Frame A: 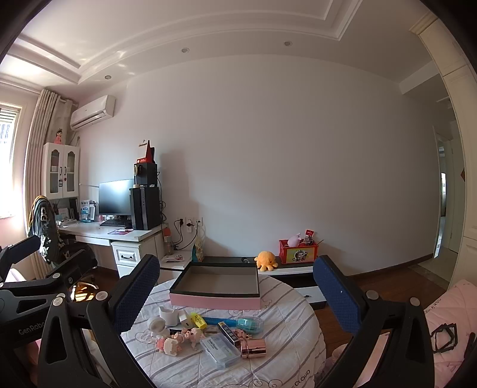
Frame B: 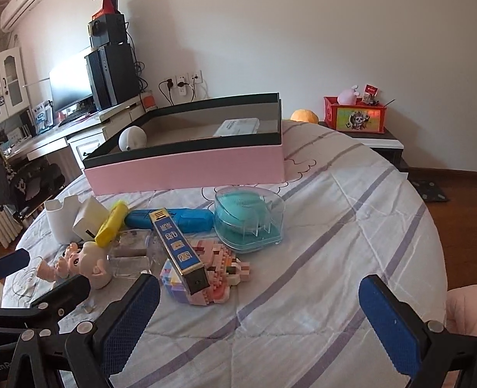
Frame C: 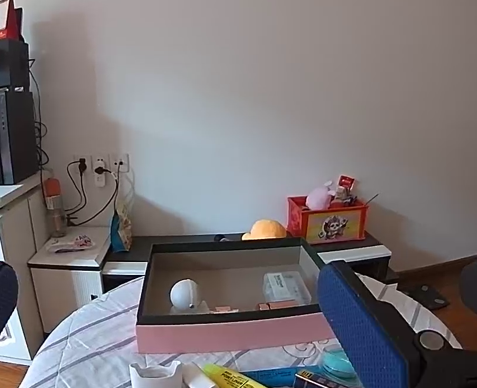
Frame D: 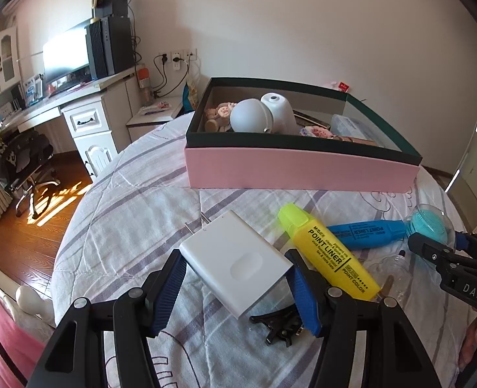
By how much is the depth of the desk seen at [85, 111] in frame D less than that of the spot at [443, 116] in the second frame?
16.9 inches.
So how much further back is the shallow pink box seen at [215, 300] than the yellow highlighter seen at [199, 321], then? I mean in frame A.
4.0 inches.
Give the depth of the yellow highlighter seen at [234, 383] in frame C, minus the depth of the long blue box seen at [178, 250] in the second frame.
8.1 inches.
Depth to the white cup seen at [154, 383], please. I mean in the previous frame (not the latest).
12.8 inches.
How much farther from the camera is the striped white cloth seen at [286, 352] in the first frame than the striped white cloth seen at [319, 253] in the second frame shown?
5.2 inches.
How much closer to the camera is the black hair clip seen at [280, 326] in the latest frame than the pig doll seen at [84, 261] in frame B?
2.4 inches.
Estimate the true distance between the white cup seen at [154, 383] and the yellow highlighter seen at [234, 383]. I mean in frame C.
3.3 inches.
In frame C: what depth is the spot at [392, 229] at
74.2 inches.
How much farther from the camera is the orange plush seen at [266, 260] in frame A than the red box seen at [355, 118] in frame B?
11.6 inches.
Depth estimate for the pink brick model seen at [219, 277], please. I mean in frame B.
6.0 inches.
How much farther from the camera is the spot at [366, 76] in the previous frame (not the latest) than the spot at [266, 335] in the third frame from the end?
61.0 inches.
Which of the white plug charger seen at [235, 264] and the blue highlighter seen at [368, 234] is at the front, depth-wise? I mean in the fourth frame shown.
The white plug charger.
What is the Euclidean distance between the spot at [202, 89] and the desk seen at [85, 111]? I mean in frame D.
30.9 inches.
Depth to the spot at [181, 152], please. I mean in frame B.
10.5 inches.
